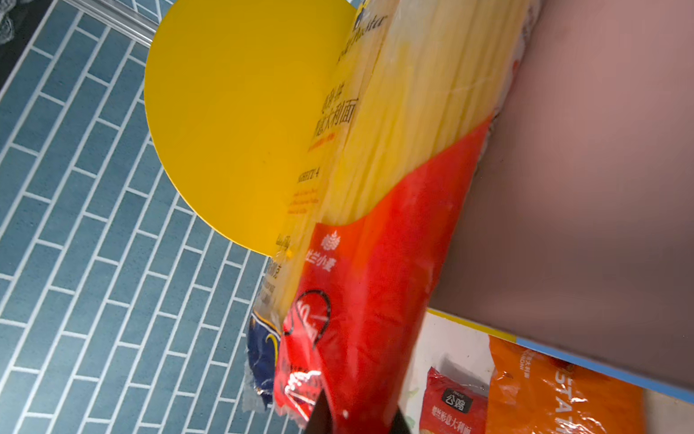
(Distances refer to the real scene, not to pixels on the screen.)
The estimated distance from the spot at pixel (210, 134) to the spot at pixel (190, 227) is 18.2 in.
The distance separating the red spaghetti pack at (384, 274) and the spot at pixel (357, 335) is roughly 0.6 in.
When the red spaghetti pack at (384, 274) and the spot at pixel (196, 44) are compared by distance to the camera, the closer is the red spaghetti pack at (384, 274).
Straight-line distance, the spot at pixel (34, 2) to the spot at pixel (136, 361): 23.4 in.
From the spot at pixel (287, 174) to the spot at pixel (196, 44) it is 3.8 in.
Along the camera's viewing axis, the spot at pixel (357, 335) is 2.8 in out.
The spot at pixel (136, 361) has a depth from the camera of 21.7 in.
